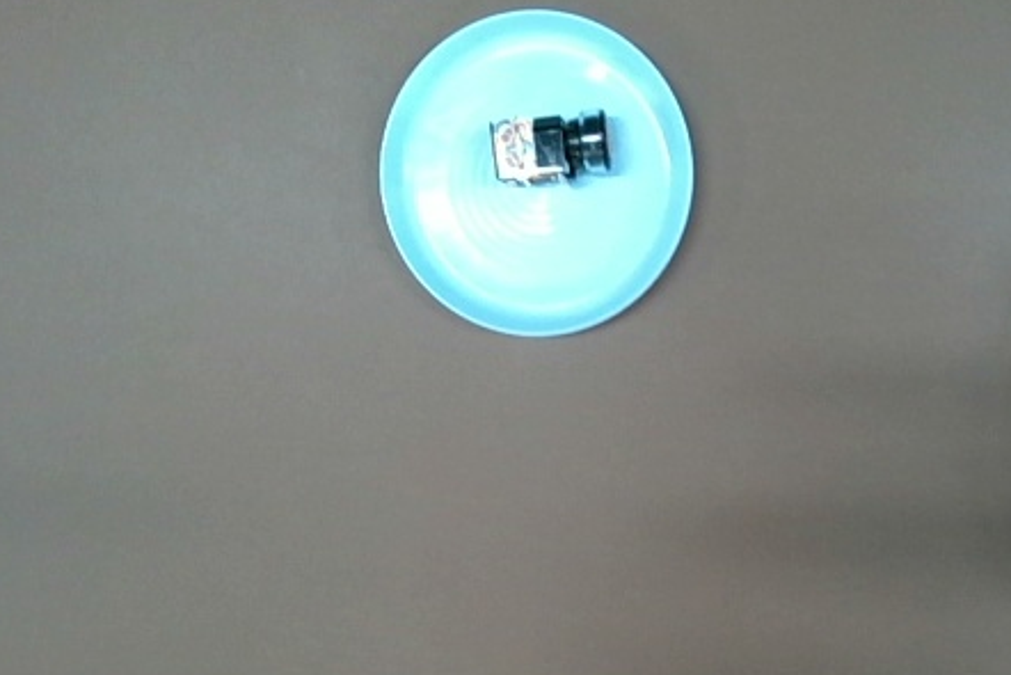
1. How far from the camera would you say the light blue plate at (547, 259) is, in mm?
Maybe 541 millimetres.
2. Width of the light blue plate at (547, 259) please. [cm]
About 18.4 centimetres, judging by the image.
